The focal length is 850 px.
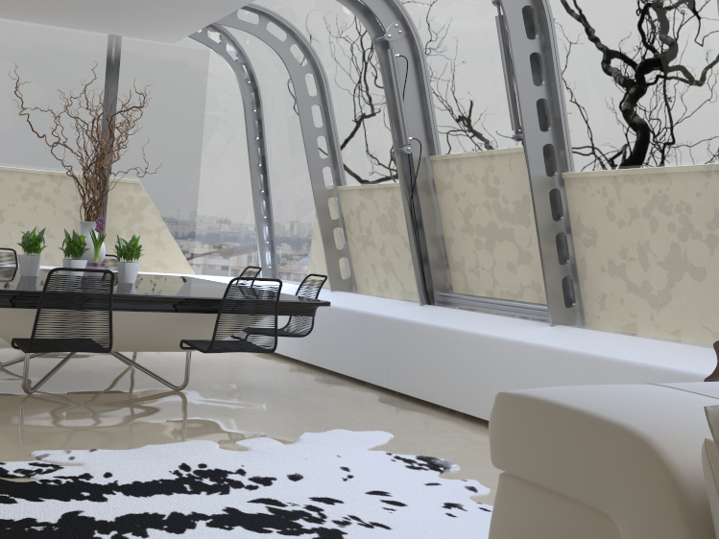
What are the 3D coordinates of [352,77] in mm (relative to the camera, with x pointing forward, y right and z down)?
(7580, -59, -1721)

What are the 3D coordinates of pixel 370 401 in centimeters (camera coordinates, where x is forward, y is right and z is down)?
(646, 8, 99)

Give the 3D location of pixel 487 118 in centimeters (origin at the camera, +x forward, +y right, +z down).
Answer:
(611, 93, -110)

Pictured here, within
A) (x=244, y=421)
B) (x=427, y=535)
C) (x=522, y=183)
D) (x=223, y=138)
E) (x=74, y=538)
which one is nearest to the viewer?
(x=74, y=538)

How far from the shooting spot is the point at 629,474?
1438 millimetres

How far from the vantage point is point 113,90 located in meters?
8.99

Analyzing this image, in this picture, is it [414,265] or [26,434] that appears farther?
[414,265]

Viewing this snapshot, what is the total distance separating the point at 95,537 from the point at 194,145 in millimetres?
6709

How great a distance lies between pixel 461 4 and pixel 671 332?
8.90ft

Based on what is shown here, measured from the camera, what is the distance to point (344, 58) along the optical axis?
24.8 ft

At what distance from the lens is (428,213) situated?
6.78 meters

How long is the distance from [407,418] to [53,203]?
16.9 ft

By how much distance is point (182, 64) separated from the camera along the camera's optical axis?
902 centimetres

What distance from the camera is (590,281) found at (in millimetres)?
5502

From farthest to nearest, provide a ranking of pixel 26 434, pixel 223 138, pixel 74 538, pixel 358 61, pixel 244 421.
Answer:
pixel 223 138, pixel 358 61, pixel 244 421, pixel 26 434, pixel 74 538

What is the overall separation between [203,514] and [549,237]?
2989 mm

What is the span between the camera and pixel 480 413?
5.76m

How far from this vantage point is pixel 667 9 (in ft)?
15.0

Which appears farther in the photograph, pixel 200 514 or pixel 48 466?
pixel 48 466

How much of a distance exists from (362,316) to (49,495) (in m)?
3.82

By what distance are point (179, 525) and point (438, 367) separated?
313cm

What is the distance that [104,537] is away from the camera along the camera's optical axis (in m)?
3.17

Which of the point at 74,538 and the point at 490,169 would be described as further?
the point at 490,169
